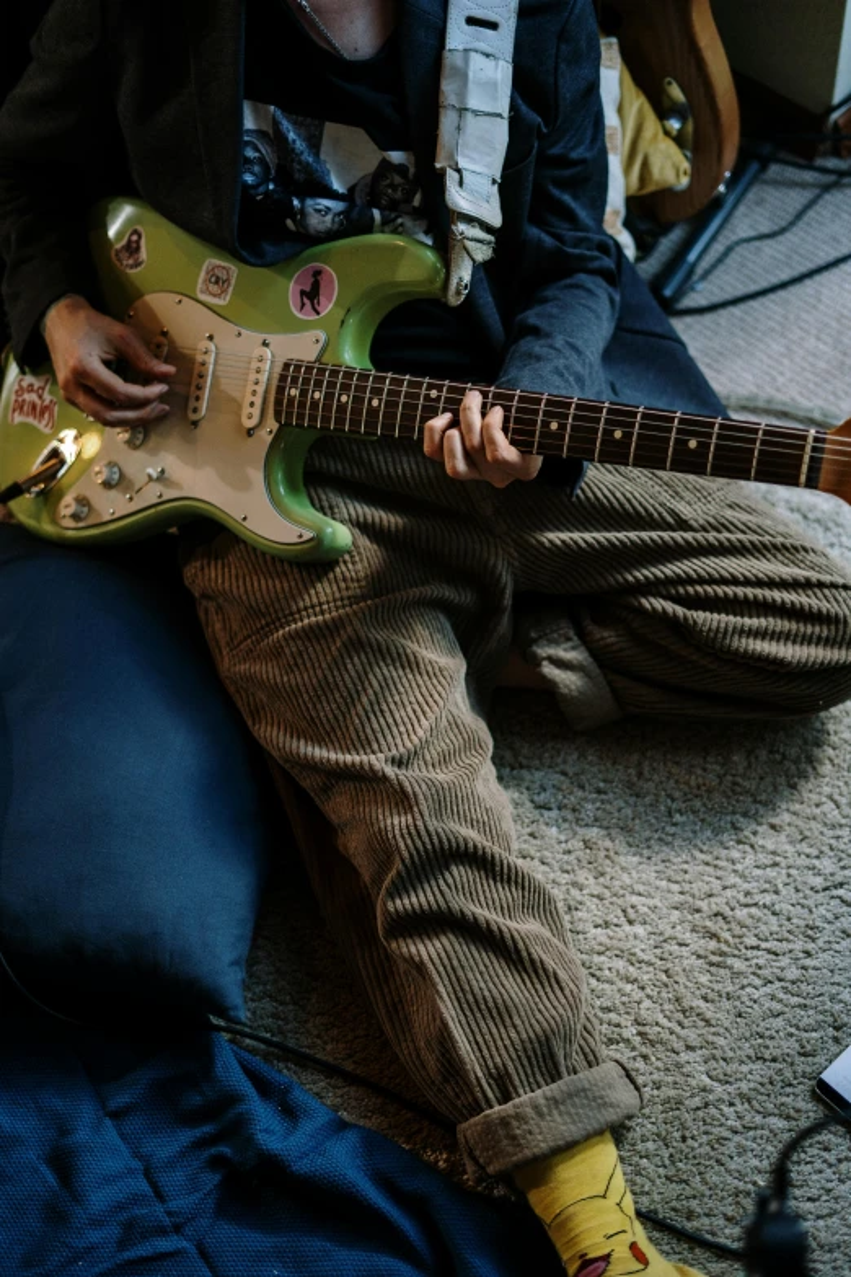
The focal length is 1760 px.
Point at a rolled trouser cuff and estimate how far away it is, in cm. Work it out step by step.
Location: (550, 1119)
Opposite edges: (463, 1153), (634, 1083)
Size in the image = sqrt((634 - 463)^2 + (1153 - 1083)^2) = 185 px
Real size: about 14.8 cm
Depth = focal length * real size / size in the image = 1760 * 14.8 / 185 = 140.8 cm
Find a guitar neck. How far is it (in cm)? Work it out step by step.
Location: (555, 424)
Opposite edges: (276, 390), (819, 459)
Size in the image = sqrt((819 - 276)^2 + (459 - 390)^2) = 547 px
Real size: about 45.3 cm
Depth = focal length * real size / size in the image = 1760 * 45.3 / 547 = 145.8 cm
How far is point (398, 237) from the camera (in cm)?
156.4
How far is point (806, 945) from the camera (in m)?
1.593
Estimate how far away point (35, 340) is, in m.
1.686
